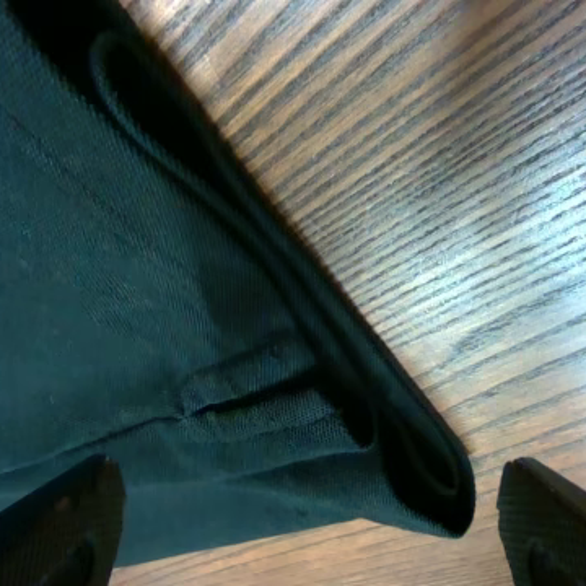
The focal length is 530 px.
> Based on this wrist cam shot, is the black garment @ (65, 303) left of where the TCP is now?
yep
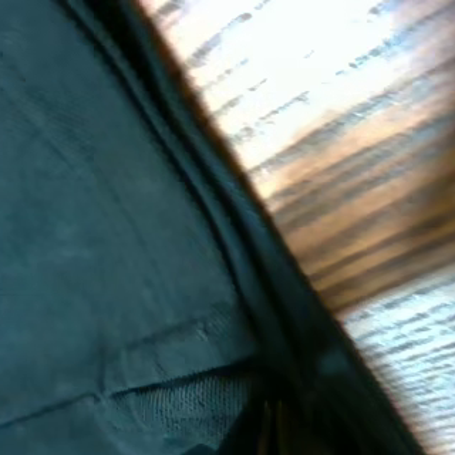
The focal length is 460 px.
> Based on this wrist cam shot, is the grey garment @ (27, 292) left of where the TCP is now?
yep
